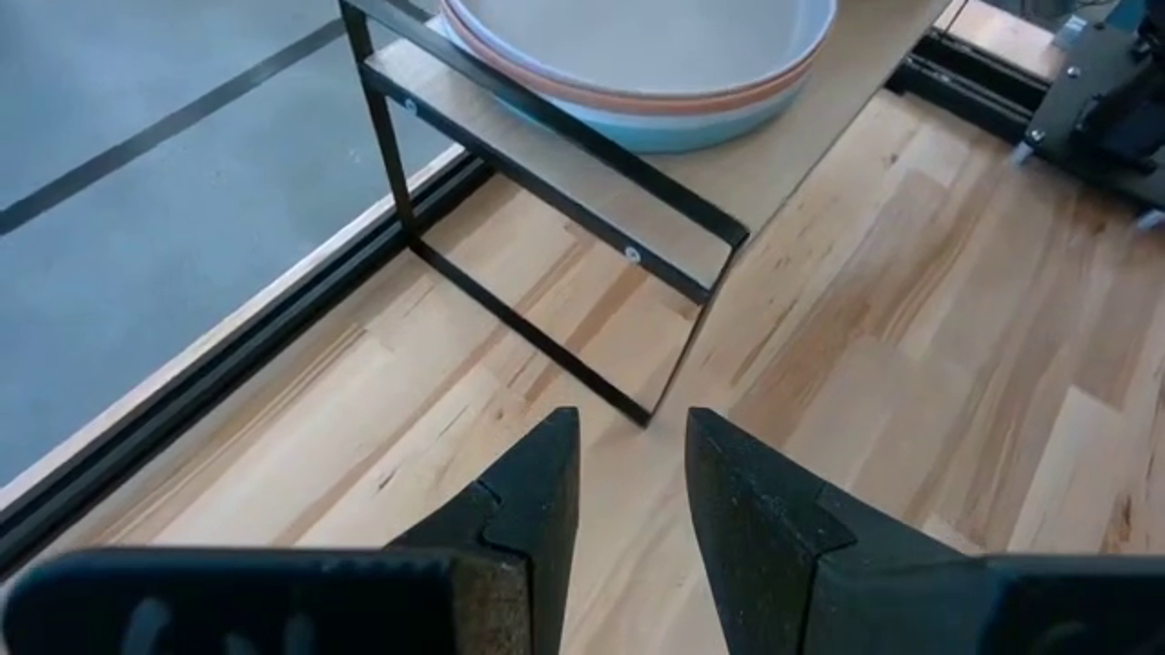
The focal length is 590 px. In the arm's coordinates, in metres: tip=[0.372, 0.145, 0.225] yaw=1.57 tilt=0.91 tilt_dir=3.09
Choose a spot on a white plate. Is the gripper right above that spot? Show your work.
White plate: at (668, 48)
Where the gripper would land: (579, 605)
Error right in the image ≈ 0.035 m
Error up in the image ≈ 0.234 m
Image right, in the arm's axes = (cos(yaw), sin(yaw)) = (cos(1.57), sin(1.57)) = (0.001, 1.000)
Image up, in the arm's axes = (-sin(yaw), cos(yaw)) = (-1.000, 0.001)
Move = error right × image right + error up × image up = 0.035 × (0.001, 1.000) + 0.234 × (-1.000, 0.001) = (-0.234, 0.035) m
Target = tip + move = (0.372, 0.145) + (-0.234, 0.035) = (0.138, 0.180) m
Distance to move = √((-0.234)² + 0.035²) = 0.237 m
Lined up (within 0.02 m)? 0.237 ≥ 0.02, so no
